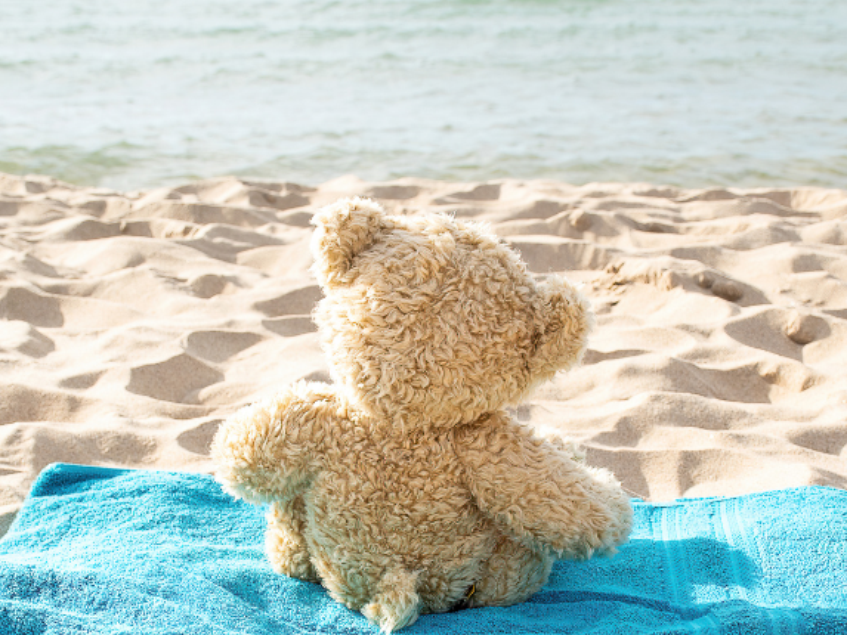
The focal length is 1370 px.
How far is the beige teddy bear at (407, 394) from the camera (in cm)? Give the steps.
Edge pixels: (380, 205), (380, 628)
True size: about 28.0 cm
Size in pixels = 628 - 205 = 423 px
Distance = focal length * true size / size in pixels = 1370 * 28.0 / 423 = 90.7 cm
